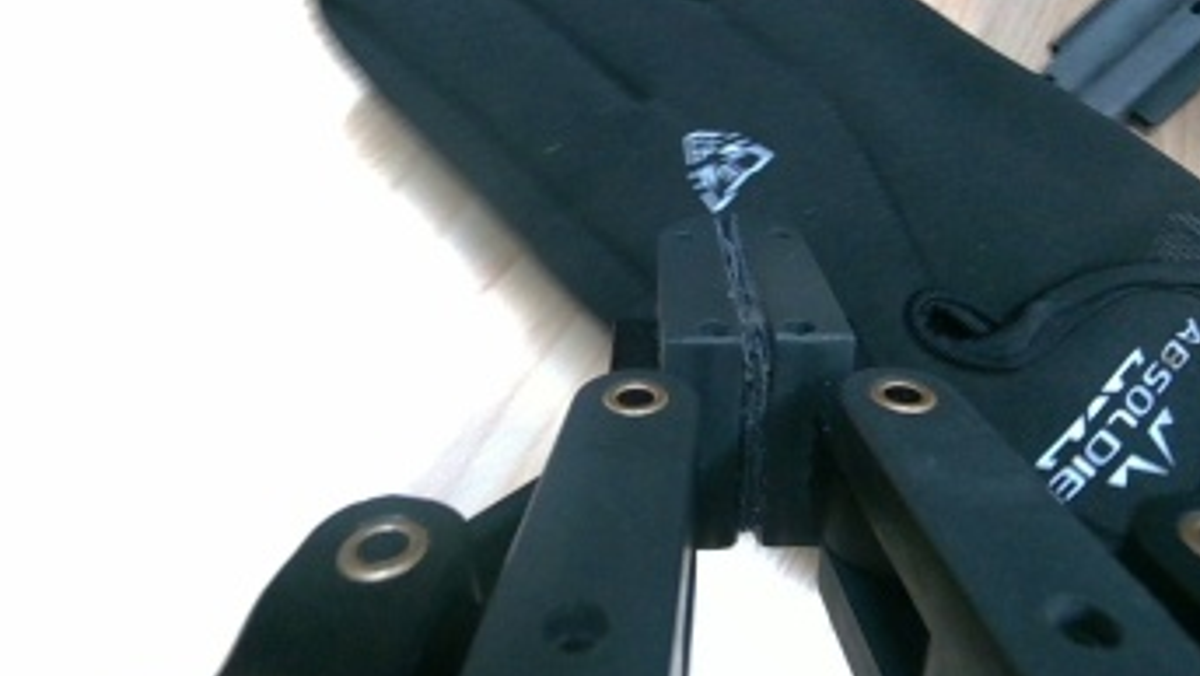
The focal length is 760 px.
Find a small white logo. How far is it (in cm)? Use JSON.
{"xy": [725, 159], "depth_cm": 11.8}
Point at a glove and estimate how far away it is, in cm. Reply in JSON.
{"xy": [655, 64], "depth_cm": 12.6}
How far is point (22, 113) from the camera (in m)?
0.136
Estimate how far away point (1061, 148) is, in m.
0.135
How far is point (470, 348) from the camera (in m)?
0.133
